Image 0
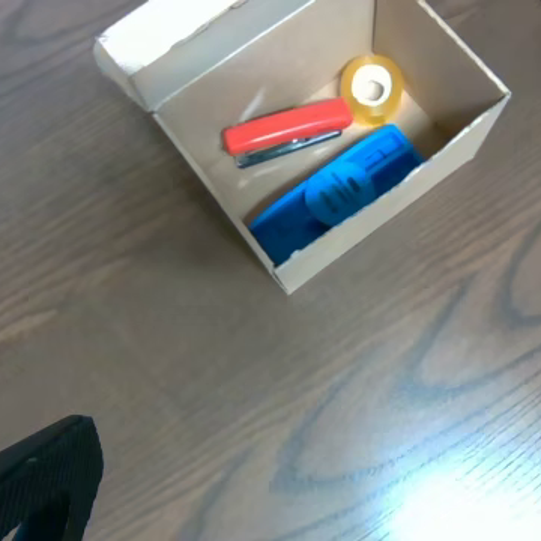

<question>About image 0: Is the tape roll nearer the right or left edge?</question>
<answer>right</answer>
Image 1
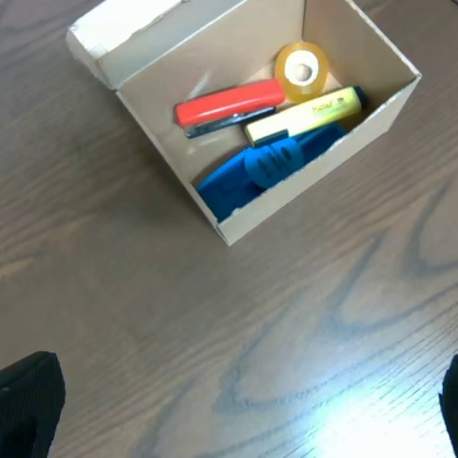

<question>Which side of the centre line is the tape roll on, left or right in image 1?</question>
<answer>right</answer>
